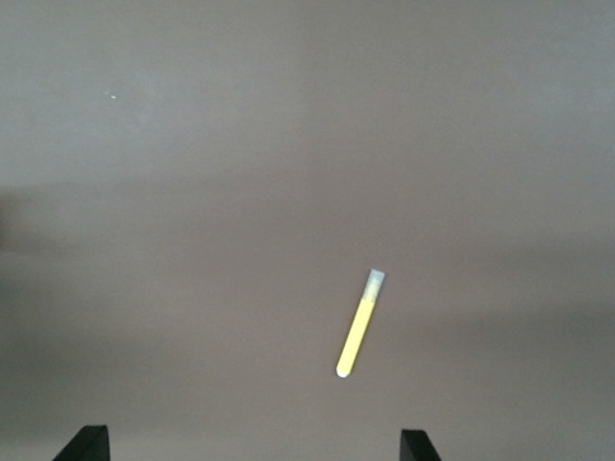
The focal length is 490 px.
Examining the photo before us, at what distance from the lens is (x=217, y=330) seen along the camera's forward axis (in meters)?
0.578

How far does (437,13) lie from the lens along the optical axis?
0.511m

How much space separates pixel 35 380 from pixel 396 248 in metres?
0.484

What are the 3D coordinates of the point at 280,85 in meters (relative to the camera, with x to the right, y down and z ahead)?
(-0.029, -0.153, 0.533)

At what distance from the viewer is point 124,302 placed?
58.3cm

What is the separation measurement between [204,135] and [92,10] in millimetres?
179

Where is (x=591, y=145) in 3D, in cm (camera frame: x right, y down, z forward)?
(29.1, -8.6, 51.7)

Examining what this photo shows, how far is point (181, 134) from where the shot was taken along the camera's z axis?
1.802 feet

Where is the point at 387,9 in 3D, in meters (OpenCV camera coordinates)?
(0.081, -0.224, 0.515)

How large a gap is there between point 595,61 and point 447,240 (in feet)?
0.740

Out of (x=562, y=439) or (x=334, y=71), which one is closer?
(x=334, y=71)

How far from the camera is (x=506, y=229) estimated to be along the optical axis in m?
0.535

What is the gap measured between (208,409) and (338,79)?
415 millimetres

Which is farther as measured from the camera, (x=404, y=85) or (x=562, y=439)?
(x=562, y=439)

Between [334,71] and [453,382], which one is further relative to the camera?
[453,382]

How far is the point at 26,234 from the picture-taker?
581 millimetres

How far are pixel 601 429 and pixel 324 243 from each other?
15.11 inches

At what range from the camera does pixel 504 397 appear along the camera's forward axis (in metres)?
0.562

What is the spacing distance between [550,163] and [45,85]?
0.557 m

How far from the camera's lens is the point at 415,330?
0.559 m

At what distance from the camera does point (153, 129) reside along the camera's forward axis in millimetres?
551
